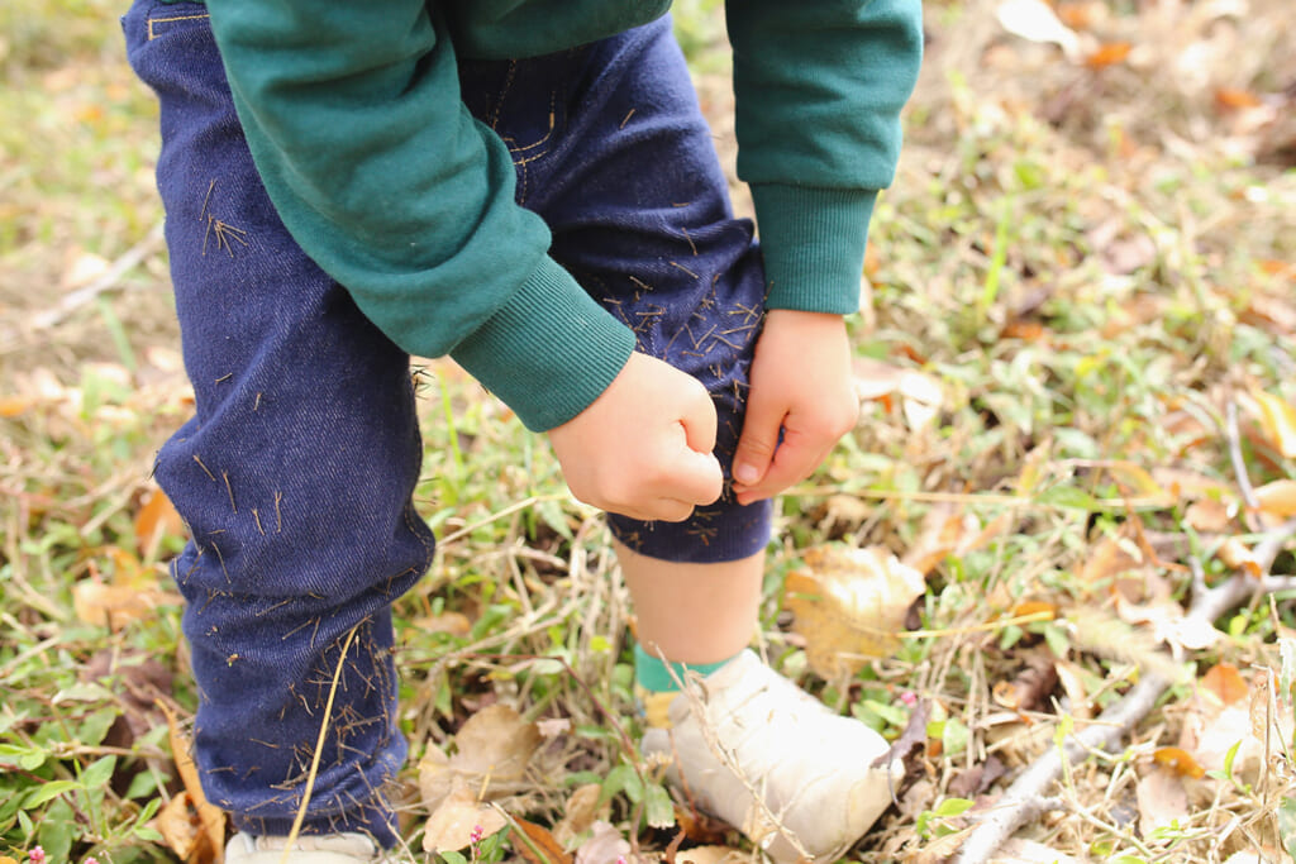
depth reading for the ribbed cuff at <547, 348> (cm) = 53.2
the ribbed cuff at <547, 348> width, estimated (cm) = 5.9
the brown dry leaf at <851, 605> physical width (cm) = 6.6
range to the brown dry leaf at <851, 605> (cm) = 70.1
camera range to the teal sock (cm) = 68.7
